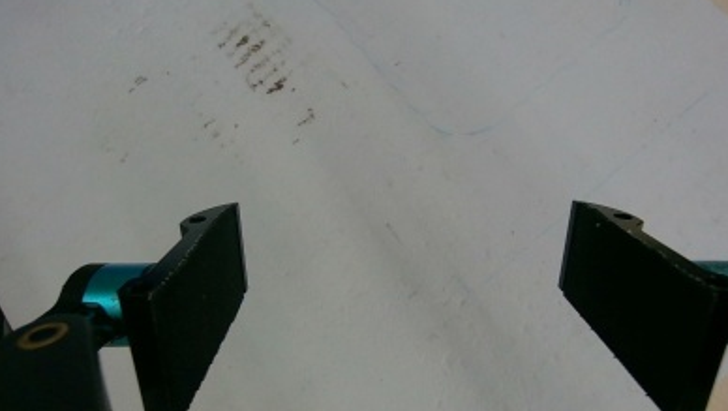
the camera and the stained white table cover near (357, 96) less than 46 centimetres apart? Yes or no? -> yes
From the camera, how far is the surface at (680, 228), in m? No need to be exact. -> 0.25 metres
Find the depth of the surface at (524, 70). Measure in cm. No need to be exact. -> 27 centimetres
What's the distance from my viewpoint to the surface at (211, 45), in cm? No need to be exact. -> 29 centimetres
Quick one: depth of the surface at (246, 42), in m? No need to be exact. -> 0.29 metres
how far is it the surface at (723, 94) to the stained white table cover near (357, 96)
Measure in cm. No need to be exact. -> 24 centimetres
